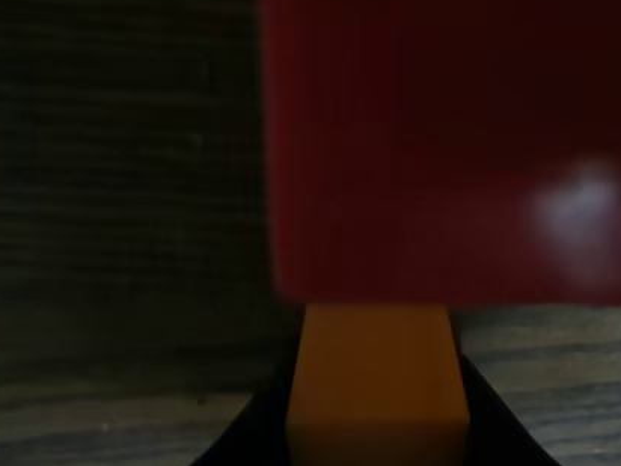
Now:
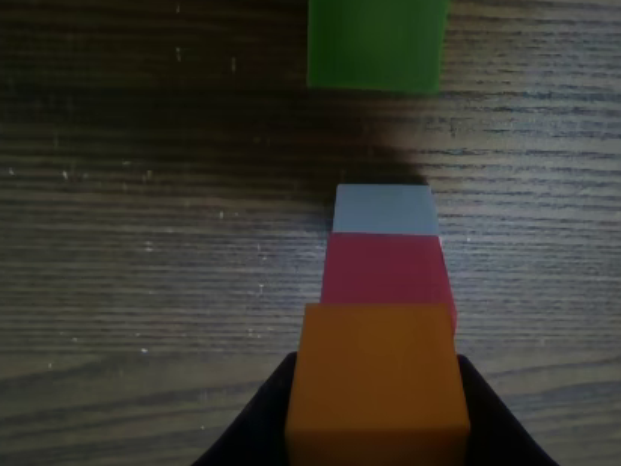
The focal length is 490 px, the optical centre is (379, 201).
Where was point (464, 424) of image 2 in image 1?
on the gripper
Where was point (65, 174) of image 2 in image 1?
out of view
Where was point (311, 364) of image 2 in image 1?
on the gripper
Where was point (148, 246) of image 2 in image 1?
out of view
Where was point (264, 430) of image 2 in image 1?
on the gripper
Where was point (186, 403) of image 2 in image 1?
[70, 382]
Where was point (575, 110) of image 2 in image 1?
out of view
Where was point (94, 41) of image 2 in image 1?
out of view
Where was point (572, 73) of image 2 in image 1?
out of view
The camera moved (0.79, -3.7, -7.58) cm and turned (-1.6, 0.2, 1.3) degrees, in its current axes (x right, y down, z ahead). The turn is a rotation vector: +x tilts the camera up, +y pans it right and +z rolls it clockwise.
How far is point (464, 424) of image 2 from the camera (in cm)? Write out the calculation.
Same point in image 1: it moves with the camera, so can't triangulate
Depth ~ 6.9 cm
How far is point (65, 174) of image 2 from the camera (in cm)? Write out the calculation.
Same point in image 1: out of view, so can't triangulate
Depth ~ 13.0 cm
